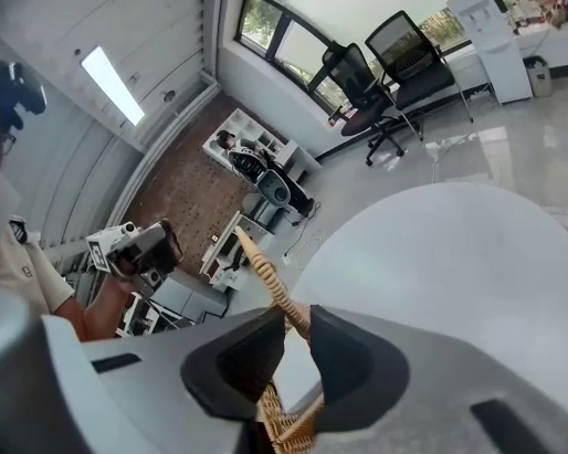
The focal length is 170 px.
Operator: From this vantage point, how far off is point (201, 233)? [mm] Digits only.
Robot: 3084
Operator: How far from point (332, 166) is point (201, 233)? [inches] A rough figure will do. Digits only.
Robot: 106
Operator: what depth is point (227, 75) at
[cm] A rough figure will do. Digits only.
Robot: 239
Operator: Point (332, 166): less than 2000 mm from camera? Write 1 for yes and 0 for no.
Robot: 0
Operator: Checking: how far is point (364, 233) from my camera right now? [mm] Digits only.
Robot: 320
